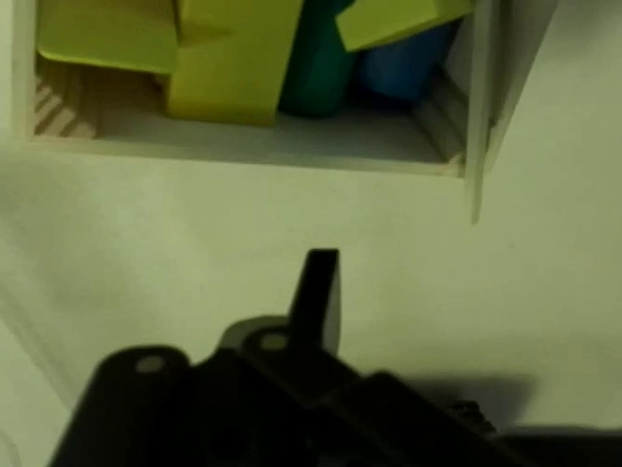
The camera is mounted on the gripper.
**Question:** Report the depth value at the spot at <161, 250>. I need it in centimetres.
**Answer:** 27.3

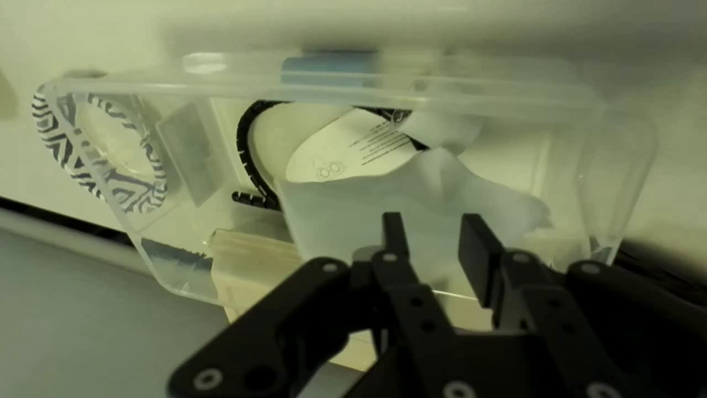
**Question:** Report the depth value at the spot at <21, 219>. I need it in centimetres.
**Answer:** 59.3

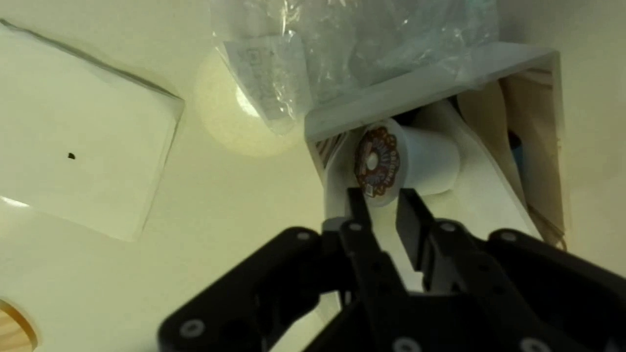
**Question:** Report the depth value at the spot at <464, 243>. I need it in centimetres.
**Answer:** 11.9

